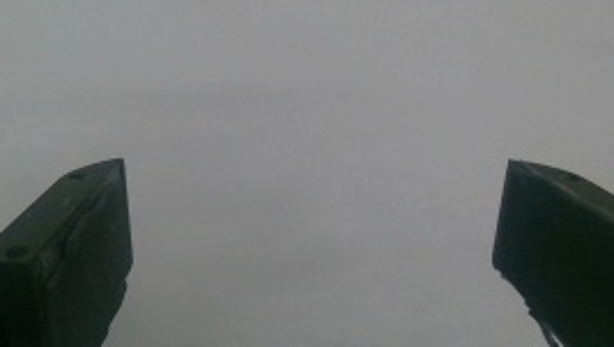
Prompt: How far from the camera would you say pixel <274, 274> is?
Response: about 14.0 cm

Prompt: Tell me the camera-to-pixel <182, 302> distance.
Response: about 13.0 cm

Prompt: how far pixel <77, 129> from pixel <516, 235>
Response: about 12.6 cm

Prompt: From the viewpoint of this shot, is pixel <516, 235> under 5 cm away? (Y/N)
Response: N

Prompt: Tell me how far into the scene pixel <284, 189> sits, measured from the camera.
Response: about 15.6 cm

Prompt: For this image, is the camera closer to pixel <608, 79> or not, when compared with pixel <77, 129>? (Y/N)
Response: N

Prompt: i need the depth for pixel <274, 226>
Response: about 14.8 cm

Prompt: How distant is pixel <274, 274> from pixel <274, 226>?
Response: about 1.5 cm

